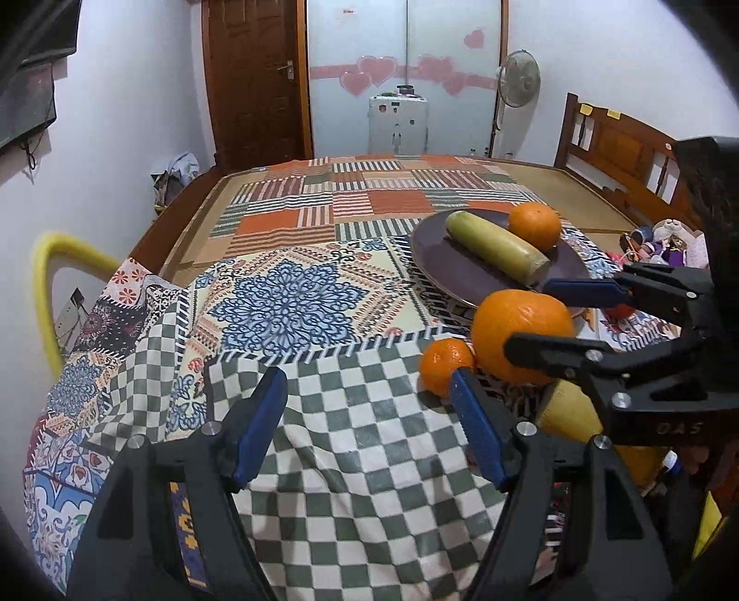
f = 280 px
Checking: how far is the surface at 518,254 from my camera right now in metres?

0.227 m

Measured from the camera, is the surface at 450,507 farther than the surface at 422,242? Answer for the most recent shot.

no

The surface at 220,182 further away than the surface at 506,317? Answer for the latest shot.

yes

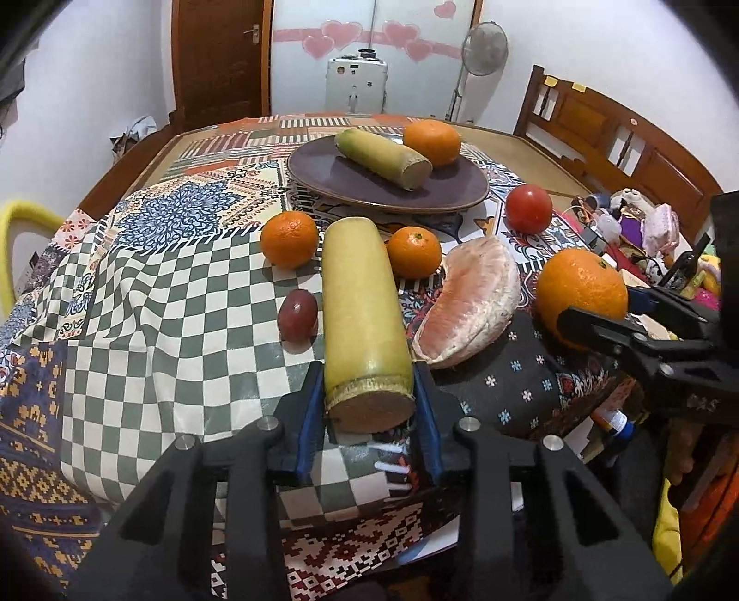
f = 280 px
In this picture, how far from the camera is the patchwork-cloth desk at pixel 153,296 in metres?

0.146 m

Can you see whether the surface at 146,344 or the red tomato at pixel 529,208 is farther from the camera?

the red tomato at pixel 529,208

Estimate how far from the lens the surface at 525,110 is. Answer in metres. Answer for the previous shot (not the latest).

1.507 m

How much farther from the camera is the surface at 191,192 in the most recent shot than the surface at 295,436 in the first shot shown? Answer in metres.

0.101 m

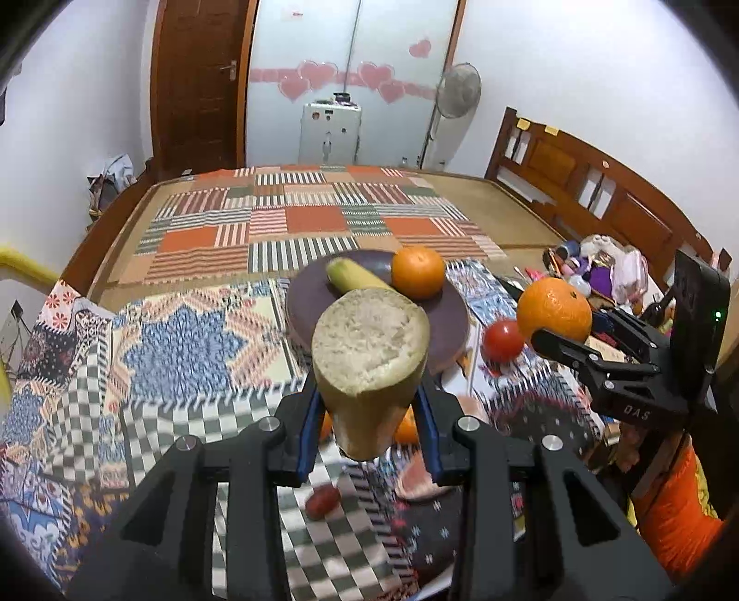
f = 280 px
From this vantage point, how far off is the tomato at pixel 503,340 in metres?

0.267 m

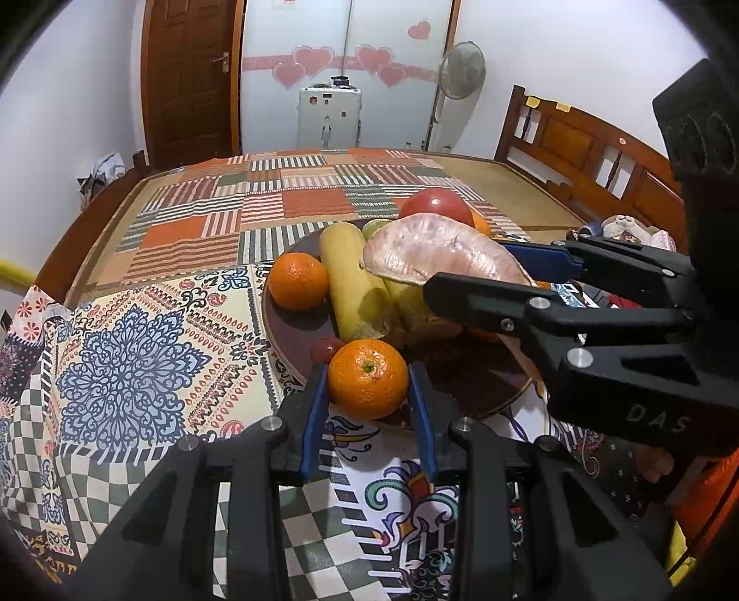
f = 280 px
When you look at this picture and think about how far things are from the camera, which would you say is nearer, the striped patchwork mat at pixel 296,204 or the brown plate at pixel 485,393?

the brown plate

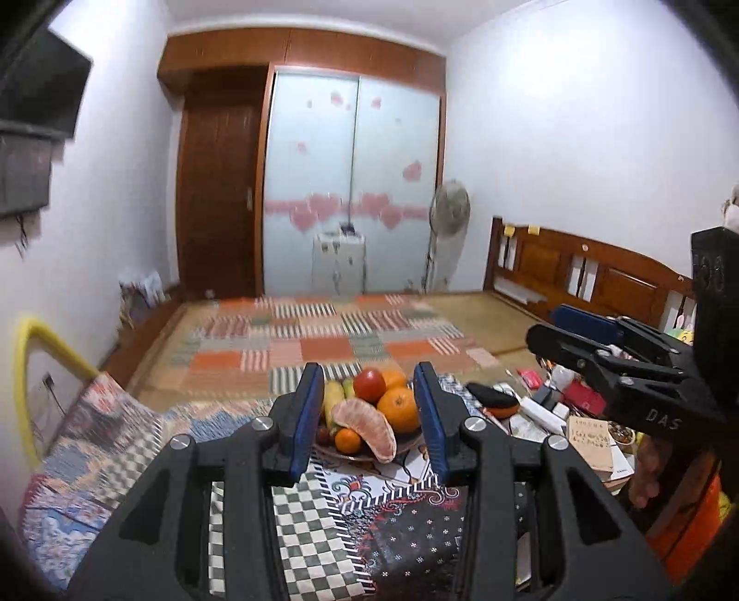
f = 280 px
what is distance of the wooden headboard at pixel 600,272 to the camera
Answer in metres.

1.042 m

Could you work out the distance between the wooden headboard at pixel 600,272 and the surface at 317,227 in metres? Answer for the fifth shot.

1.982 m

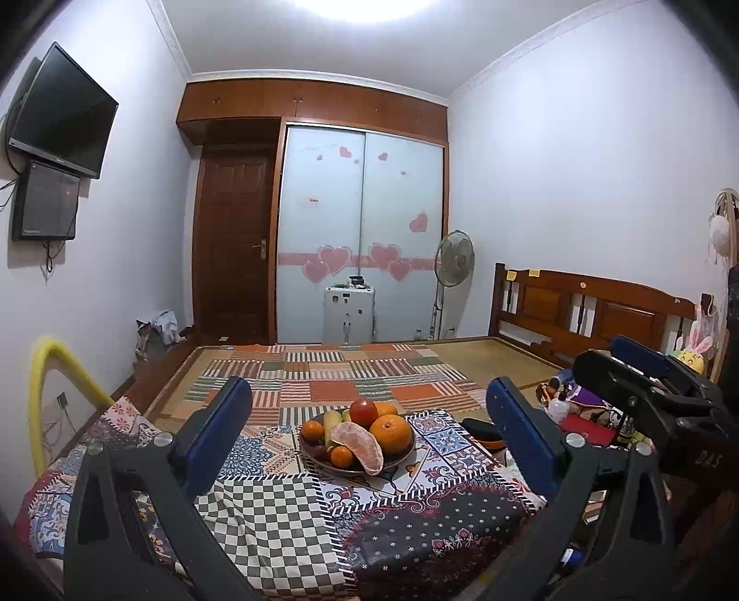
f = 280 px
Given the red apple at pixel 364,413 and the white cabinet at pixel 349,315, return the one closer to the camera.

the red apple

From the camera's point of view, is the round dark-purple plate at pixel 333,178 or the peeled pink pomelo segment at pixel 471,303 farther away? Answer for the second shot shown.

the round dark-purple plate

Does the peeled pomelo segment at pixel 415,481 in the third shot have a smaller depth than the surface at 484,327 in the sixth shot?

yes

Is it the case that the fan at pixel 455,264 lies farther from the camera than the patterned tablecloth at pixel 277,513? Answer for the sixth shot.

yes

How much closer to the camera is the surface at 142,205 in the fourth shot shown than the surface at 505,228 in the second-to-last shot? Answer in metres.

0.977 m

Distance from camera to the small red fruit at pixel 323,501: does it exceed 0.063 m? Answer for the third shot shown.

yes

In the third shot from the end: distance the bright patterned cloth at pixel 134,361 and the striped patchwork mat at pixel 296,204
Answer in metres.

0.633 m

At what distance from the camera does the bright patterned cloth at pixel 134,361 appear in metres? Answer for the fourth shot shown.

0.146 m

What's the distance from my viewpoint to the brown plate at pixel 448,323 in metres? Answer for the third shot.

0.301 m

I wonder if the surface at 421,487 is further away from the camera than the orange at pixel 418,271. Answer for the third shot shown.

no

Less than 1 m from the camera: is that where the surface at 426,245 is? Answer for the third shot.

yes

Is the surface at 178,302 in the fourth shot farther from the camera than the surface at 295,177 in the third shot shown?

no

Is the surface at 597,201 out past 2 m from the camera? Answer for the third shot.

no

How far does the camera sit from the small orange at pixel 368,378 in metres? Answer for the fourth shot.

0.103 m

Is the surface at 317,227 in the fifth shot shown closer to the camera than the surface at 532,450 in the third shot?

no

